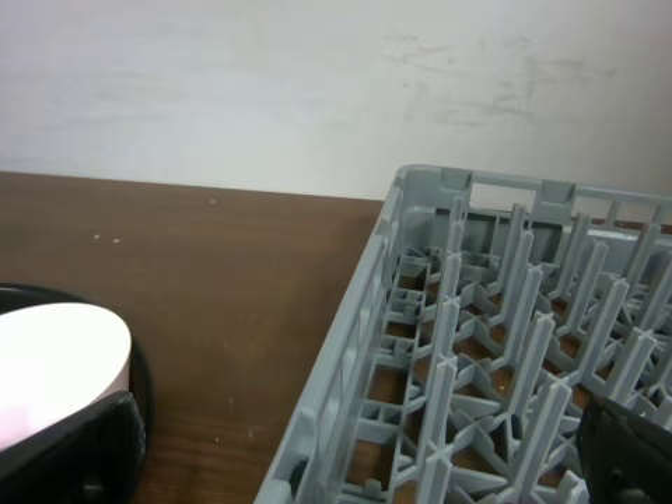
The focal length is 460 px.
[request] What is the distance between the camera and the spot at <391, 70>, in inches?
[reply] I'd estimate 21.6 inches.
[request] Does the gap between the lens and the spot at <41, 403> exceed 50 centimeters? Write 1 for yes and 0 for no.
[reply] 0
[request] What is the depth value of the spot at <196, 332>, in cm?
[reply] About 38.2 centimeters from the camera.
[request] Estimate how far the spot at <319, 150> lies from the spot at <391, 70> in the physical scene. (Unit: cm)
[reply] I get 13.6 centimeters.
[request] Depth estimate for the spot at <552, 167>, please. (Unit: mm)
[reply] Estimated at 576 millimeters.
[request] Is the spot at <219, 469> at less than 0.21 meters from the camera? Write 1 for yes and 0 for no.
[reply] 0
